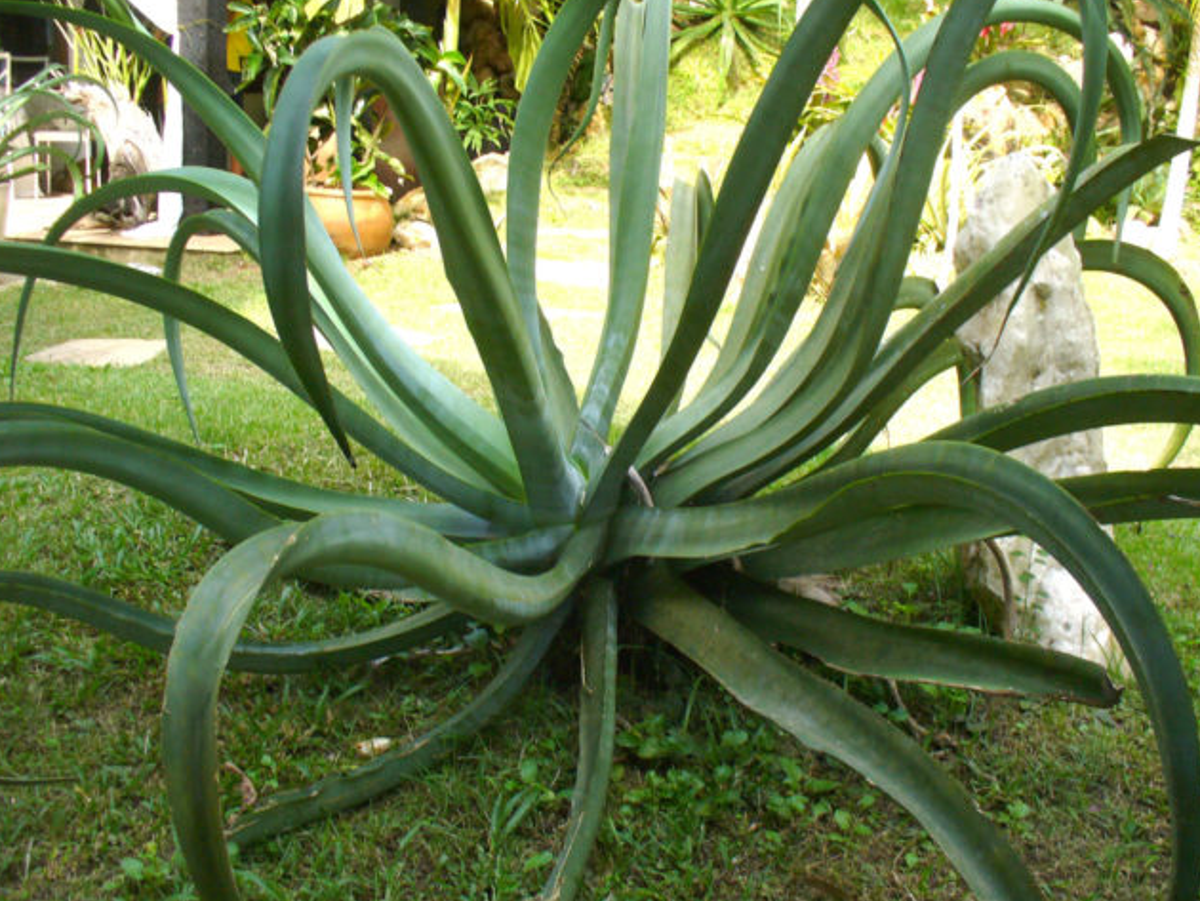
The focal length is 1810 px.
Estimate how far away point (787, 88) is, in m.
3.164
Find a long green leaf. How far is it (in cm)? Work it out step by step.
Pixel: (896, 351)
Opposite edges: (663, 503), (1181, 141)
Size in pixels = √((1181 − 663)² + (503 − 141)²) = 632 px
Actual size ≈ 123.5 cm
Depth = focal length × actual size / size in pixels = 1810 × 123.5 / 632 = 353.7 cm
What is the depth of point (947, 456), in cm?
317.5
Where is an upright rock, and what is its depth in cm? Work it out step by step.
Pixel: (1018, 374)
Opposite edges: (1014, 157), (1056, 648)
Size in pixels = √((1056 − 1014)² + (648 − 157)²) = 493 px
Actual size ≈ 110.0 cm
Depth = focal length × actual size / size in pixels = 1810 × 110.0 / 493 = 403.9 cm
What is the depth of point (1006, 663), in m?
3.355
